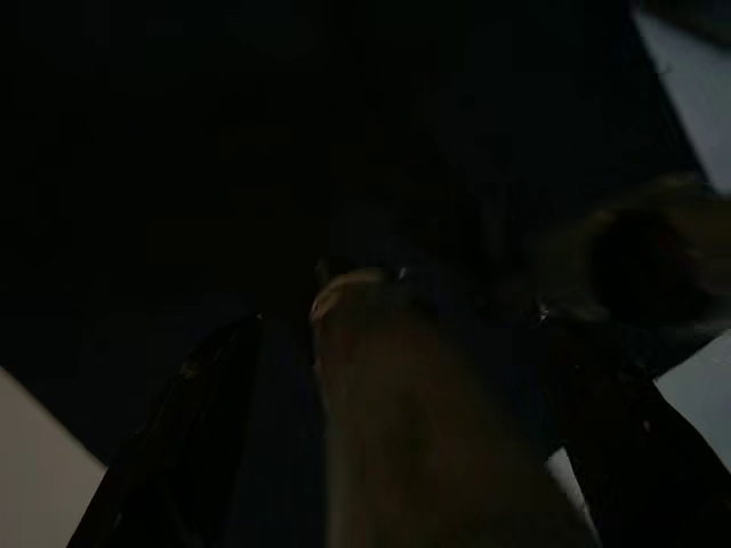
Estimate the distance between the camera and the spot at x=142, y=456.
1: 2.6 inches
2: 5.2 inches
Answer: 1
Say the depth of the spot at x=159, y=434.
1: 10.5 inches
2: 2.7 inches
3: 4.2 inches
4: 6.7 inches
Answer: 2
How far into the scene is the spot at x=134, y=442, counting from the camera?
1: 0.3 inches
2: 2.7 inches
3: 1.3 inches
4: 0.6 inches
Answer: 2
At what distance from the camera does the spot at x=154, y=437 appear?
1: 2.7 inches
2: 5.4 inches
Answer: 1
